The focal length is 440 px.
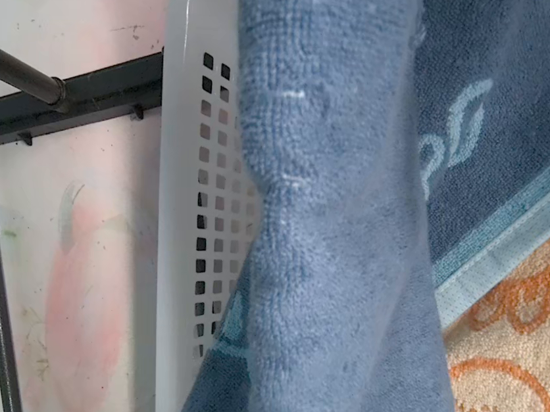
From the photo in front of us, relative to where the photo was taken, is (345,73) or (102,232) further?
(102,232)

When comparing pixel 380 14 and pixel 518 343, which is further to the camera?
pixel 518 343

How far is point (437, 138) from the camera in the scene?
0.194 metres

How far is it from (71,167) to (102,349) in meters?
0.136

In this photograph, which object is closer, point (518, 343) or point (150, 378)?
point (518, 343)

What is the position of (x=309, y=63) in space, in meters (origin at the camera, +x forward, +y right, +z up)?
(0.083, 0.006, 0.022)

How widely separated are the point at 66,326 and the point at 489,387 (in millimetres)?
313

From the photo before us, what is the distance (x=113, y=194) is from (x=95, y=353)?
11.7cm

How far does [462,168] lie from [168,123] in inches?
5.22

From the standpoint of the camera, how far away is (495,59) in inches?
7.44

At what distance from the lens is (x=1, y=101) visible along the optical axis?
35.4cm

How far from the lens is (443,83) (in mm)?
191

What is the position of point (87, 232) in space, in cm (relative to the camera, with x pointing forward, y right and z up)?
(35.1, -14.6, -2.2)

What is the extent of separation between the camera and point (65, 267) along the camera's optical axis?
0.355 metres

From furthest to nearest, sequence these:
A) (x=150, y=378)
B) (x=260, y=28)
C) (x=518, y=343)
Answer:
(x=150, y=378)
(x=518, y=343)
(x=260, y=28)

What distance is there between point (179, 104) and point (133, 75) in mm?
125

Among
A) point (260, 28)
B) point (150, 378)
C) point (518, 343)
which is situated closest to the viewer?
point (260, 28)

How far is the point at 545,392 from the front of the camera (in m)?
0.174

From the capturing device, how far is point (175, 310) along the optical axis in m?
0.209

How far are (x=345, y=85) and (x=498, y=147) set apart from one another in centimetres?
13.7

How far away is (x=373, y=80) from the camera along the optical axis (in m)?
0.090

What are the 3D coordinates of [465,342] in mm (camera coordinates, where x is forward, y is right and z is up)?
(194, 88, -59)

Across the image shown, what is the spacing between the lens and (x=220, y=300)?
0.746ft
